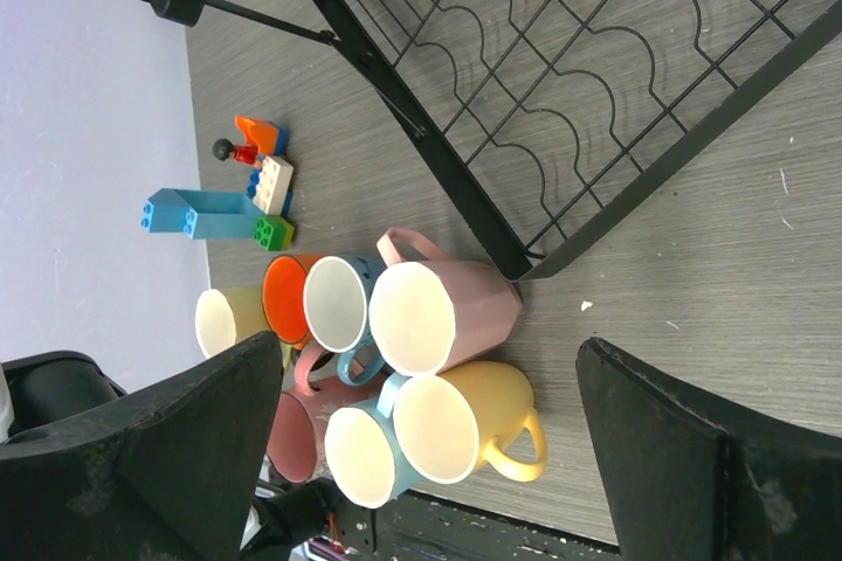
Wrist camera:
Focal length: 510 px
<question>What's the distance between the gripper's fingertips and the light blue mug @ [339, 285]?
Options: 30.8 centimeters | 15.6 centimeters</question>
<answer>30.8 centimeters</answer>
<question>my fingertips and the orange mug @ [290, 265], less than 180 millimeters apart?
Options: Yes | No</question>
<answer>No</answer>
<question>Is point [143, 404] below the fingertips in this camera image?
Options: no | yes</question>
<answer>yes</answer>
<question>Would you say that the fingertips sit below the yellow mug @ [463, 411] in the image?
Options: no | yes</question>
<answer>no</answer>
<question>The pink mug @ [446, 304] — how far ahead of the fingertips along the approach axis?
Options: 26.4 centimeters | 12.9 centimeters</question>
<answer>12.9 centimeters</answer>
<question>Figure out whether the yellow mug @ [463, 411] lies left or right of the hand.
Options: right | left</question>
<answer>right</answer>
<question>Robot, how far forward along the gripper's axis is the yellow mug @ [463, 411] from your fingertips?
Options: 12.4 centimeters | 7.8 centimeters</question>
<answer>7.8 centimeters</answer>
